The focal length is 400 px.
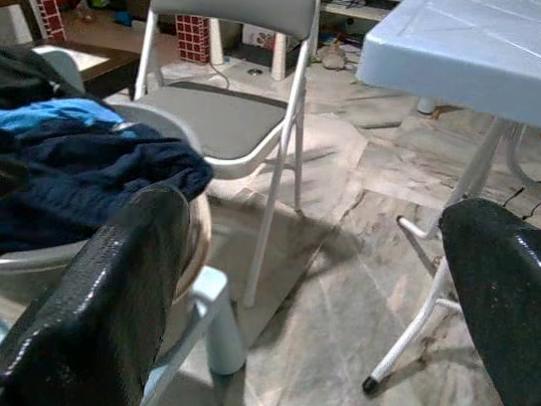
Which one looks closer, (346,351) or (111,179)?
(111,179)

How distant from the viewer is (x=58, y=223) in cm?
37.4

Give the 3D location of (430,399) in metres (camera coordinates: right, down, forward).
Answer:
(0.358, 0.441, 0.893)

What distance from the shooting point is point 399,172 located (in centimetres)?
156.2

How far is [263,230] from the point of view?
1.01 metres

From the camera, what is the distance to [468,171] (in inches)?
31.55

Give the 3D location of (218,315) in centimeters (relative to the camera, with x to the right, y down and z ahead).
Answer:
(-10.2, 22.1, 79.3)

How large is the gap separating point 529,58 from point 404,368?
0.79 meters

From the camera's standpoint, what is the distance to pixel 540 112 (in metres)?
0.35

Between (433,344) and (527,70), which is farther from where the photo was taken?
(433,344)

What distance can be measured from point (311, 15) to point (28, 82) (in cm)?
62.8

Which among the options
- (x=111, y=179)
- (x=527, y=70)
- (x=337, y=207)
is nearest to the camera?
(x=527, y=70)

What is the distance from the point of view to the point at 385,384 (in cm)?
91.6

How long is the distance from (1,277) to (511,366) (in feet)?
1.30

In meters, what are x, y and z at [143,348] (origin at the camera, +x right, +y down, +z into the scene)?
(-0.024, 0.027, 0.076)

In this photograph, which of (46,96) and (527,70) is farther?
(46,96)

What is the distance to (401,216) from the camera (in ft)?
4.31

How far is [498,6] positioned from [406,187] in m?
1.00

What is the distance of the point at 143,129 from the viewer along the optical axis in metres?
0.56

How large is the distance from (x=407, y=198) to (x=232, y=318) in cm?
85.6

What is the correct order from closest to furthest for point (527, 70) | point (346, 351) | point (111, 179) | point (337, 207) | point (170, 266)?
point (170, 266)
point (527, 70)
point (111, 179)
point (346, 351)
point (337, 207)

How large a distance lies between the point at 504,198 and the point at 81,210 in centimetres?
151.5

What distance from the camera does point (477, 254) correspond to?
0.276 feet
